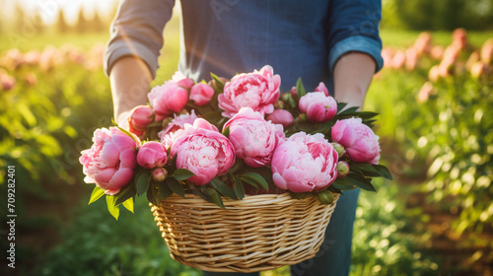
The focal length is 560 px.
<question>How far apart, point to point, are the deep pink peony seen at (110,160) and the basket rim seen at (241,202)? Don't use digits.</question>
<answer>Nine inches</answer>
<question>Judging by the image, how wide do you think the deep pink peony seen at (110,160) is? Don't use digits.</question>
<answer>Four inches</answer>
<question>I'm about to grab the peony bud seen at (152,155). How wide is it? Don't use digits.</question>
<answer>Two inches</answer>
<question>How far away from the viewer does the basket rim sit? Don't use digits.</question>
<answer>Thirty-six inches</answer>
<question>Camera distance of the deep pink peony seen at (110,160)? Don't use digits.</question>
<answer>Thirty-five inches</answer>
